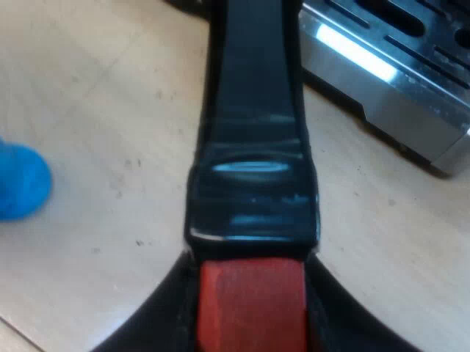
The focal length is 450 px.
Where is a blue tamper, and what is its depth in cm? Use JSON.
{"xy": [21, 180], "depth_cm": 26.1}
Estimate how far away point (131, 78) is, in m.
0.33
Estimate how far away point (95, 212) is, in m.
0.29
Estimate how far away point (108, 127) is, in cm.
31.2
